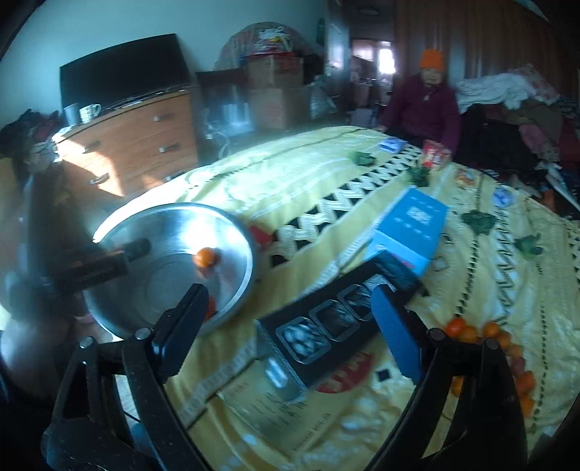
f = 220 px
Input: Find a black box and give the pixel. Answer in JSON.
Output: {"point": [337, 319]}
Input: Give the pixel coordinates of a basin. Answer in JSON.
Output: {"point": [236, 232]}
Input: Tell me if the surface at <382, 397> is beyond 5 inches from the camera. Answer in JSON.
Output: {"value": true}
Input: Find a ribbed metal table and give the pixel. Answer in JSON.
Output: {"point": null}
